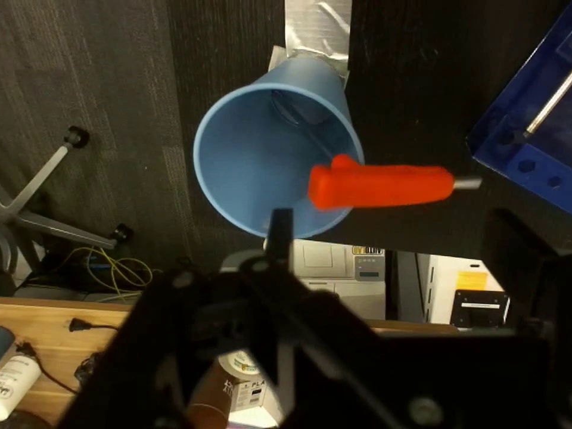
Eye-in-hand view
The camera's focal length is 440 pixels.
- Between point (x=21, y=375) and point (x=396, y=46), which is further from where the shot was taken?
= point (x=21, y=375)
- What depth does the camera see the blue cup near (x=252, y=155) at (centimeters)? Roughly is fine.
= 27
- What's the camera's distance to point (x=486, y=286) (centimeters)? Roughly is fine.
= 110
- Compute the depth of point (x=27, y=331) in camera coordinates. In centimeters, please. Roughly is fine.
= 97
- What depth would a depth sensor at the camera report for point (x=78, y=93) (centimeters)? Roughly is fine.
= 149
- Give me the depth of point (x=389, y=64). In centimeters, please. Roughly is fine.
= 31
